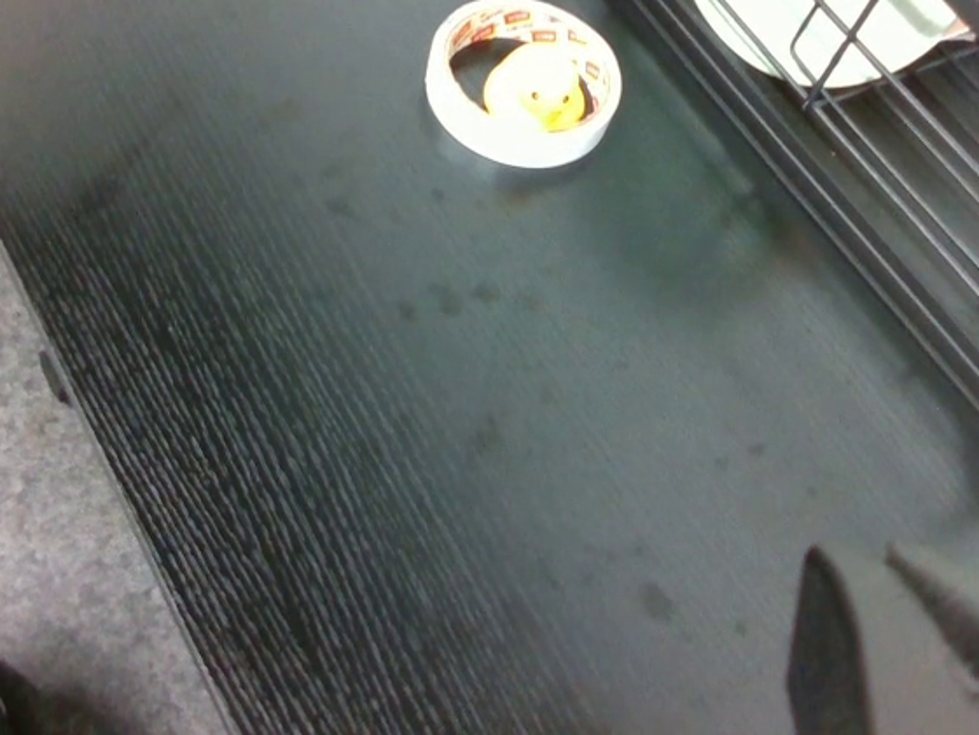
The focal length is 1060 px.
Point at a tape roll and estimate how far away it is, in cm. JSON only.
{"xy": [518, 18], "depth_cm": 53.0}
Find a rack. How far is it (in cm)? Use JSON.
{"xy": [902, 161], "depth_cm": 55.3}
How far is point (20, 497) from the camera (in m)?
1.17
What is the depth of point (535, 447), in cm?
42.8
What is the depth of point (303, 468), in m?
0.40
